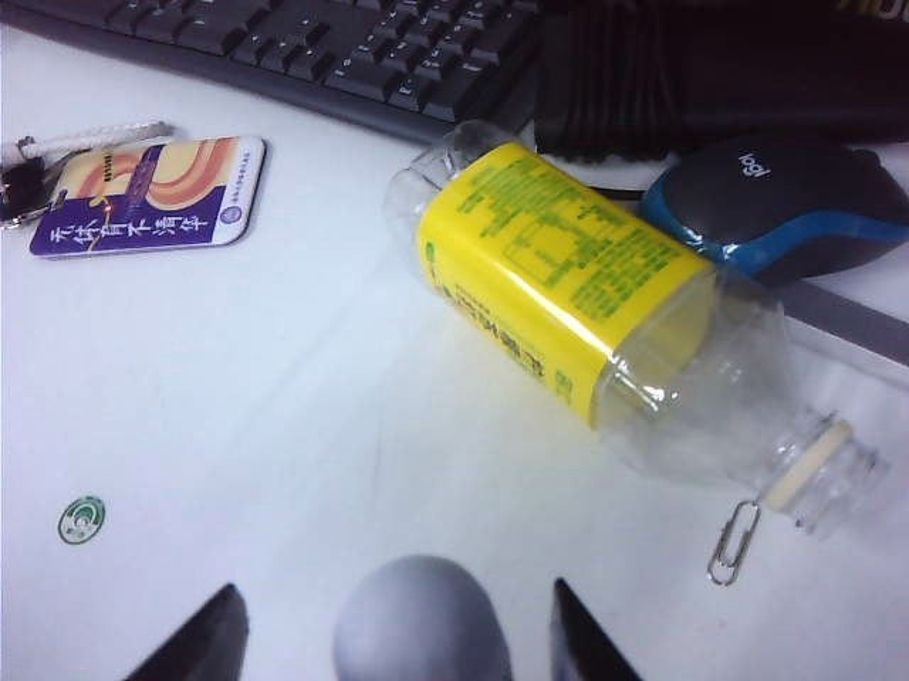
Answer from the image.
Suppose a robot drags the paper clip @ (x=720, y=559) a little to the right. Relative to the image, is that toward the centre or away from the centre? away from the centre
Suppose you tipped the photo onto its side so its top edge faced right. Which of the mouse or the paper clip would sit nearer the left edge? the paper clip
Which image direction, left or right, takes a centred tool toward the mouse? right
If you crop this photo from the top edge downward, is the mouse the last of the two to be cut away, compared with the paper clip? no
